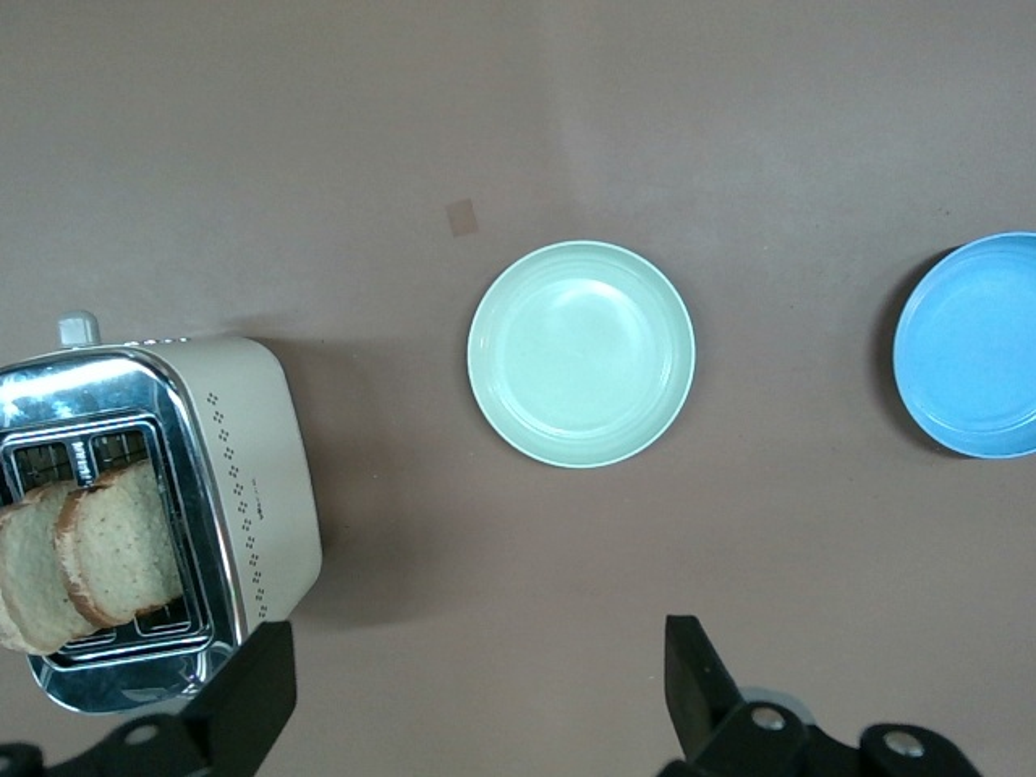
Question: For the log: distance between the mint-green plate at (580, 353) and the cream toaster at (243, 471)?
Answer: 29.2cm

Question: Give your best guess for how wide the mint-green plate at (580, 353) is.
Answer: 20.0cm

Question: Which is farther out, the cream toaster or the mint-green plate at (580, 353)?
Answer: The mint-green plate

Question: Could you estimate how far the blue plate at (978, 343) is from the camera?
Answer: 55.9cm

